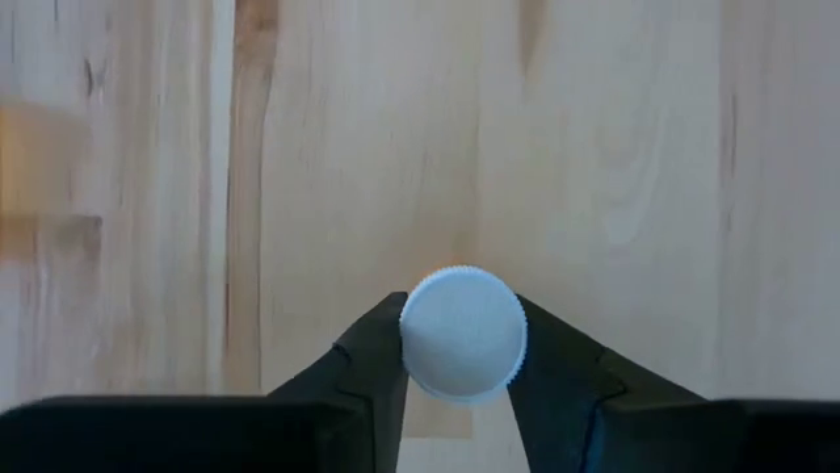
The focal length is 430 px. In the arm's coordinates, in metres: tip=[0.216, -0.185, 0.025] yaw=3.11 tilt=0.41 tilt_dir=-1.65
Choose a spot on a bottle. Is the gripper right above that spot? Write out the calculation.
Bottle: pixel (462, 333)
Where the gripper would land: (462, 314)
Gap right in the picture ≈ -0.003 m
Gap up in the picture ≈ -0.001 m
Picture right, in the arm's axes = (cos(yaw), sin(yaw)) = (cos(3.11), sin(3.11)) = (-1.000, 0.032)
Picture up, in the arm's axes = (-sin(yaw), cos(yaw)) = (-0.032, -1.000)
Move = gap right · picture right + gap up · picture up = -0.003 · (-1.000, 0.032) + (-0.001) · (-0.032, -1.000) = (0.003, 0.001) m
Target = tip + move = (0.216, -0.185) + (0.003, 0.001) = (0.219, -0.184) m
Length of the move = √(0.003² + 0.001²) = 0.003 m
Lined up (within 0.02 m)? 0.003 < 0.02, so yes
